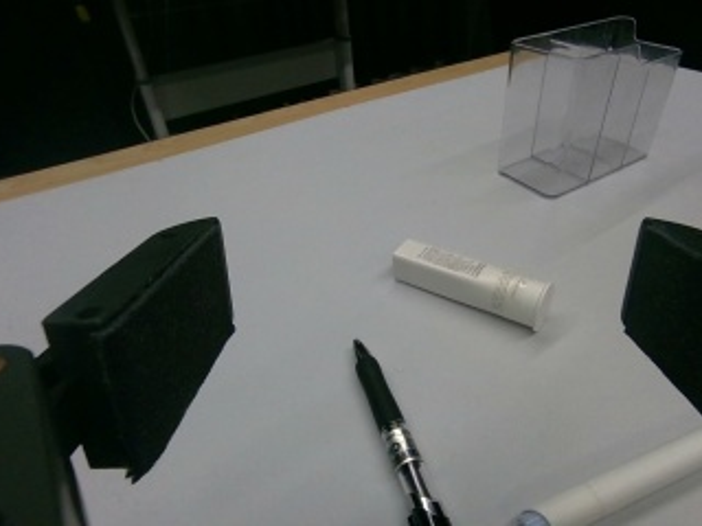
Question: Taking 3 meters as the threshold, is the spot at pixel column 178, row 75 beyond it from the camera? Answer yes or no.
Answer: no

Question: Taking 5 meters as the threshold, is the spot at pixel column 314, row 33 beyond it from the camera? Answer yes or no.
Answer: no

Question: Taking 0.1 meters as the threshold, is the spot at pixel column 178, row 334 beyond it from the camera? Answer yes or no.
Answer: no

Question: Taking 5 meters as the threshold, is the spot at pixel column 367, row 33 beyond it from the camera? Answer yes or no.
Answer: no

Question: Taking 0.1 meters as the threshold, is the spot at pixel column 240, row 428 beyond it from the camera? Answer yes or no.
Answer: yes

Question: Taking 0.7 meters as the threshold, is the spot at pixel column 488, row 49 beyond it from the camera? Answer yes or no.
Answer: yes

